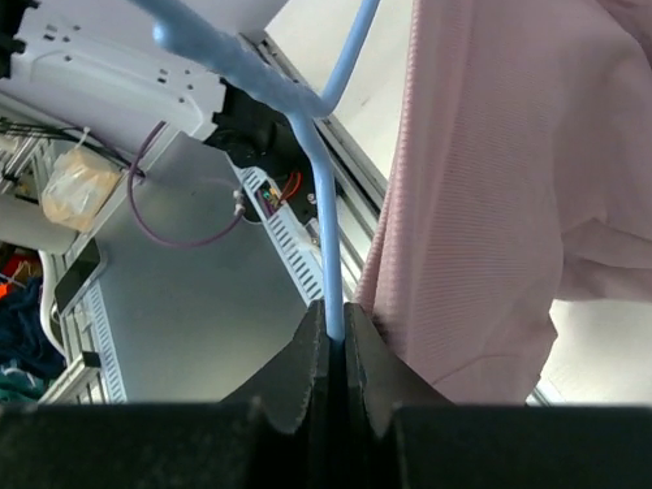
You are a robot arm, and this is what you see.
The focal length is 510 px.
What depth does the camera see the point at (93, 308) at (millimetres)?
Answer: 894
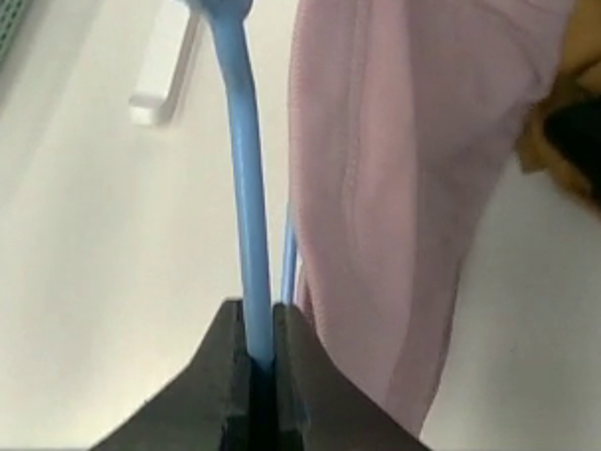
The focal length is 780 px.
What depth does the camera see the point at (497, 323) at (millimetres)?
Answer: 523
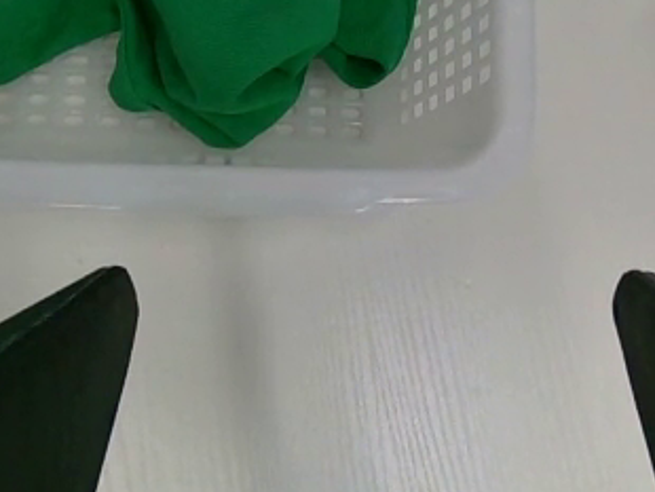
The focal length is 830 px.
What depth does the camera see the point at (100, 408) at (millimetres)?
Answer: 136
